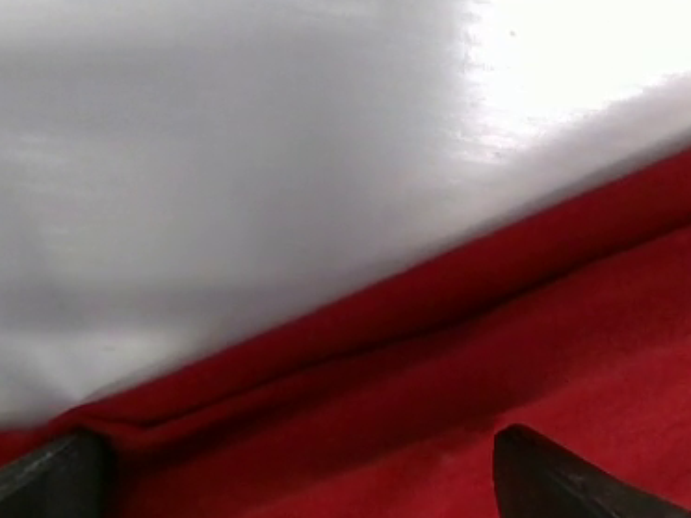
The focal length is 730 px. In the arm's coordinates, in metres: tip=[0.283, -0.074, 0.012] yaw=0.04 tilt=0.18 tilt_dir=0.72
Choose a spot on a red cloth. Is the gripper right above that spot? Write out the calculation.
Red cloth: pixel (437, 498)
Going straight down, the gripper lands at: (292, 434)
Gap right in the picture: about 0.031 m
Gap up in the picture: about -0.020 m
Picture right, in the arm's axes = (cos(yaw), sin(yaw)) = (cos(0.04), sin(0.04)) = (0.999, 0.040)
Picture up, in the arm's axes = (-sin(yaw), cos(yaw)) = (-0.040, 0.999)
Move = gap right * picture right + gap up * picture up = 0.031 * (0.999, 0.040) + (-0.020) * (-0.040, 0.999) = (0.032, -0.019) m
Target = tip + move = (0.283, -0.074) + (0.032, -0.019) = (0.315, -0.093) m
Distance to move = sqrt(0.032^2 + (-0.019)^2) = 0.037 m
Lined up (within 0.02 m)? 0.037 >= 0.02, so no
